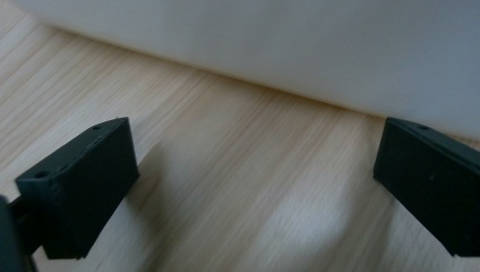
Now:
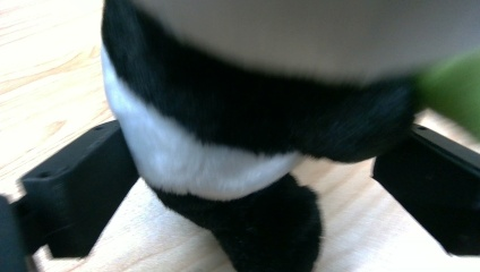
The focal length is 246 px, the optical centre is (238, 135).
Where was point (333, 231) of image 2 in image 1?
out of view
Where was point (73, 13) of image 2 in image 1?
out of view
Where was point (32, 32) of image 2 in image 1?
out of view
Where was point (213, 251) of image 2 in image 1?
out of view
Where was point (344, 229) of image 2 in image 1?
out of view
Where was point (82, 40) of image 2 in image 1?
out of view
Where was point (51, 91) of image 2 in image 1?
out of view
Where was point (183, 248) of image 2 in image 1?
out of view
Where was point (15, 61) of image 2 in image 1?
out of view
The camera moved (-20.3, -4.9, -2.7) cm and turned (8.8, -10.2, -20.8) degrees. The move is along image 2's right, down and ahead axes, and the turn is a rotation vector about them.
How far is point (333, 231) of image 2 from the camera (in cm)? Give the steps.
In image 1: out of view, so can't triangulate
Depth by eye: about 13.3 cm
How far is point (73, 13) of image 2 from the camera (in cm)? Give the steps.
In image 1: out of view, so can't triangulate
Depth by eye: about 22.8 cm
